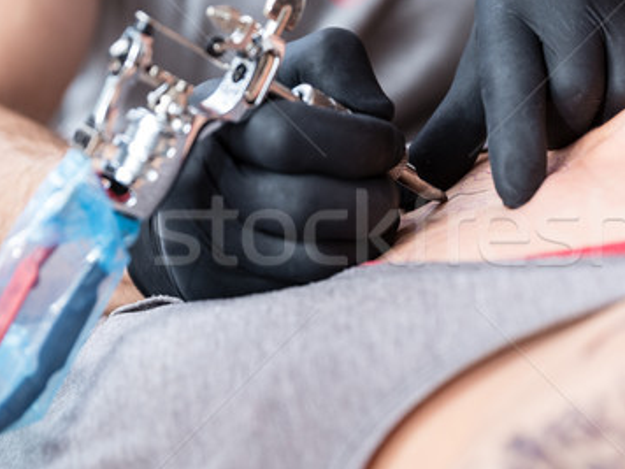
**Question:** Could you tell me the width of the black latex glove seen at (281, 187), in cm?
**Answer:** Looks like 8.9 cm.

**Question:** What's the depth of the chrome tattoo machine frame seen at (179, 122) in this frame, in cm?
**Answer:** Roughly 46.4 cm from the viewpoint.

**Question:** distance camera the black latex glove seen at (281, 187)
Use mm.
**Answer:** Roughly 512 mm.

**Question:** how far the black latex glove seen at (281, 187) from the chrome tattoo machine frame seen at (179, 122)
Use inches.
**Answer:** ~2.4 in

